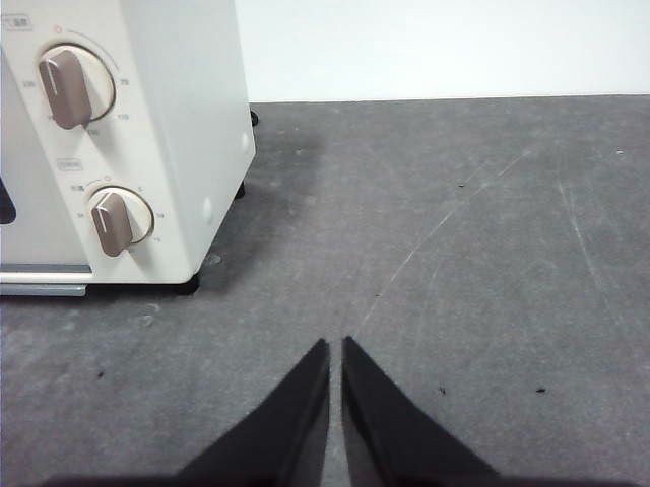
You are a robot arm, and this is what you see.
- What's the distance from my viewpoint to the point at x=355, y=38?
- approx. 643 mm
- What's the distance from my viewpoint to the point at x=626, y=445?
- approx. 221 mm
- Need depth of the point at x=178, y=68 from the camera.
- approx. 262 mm
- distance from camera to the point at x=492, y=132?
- approx. 569 mm
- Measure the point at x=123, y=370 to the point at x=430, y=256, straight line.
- approx. 226 mm
